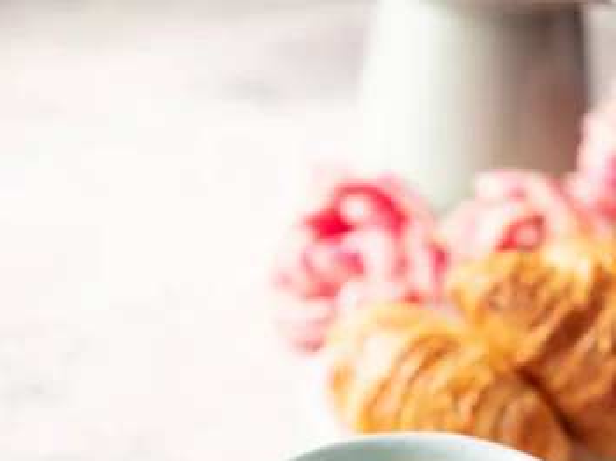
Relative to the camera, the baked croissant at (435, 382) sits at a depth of 0.803 m.
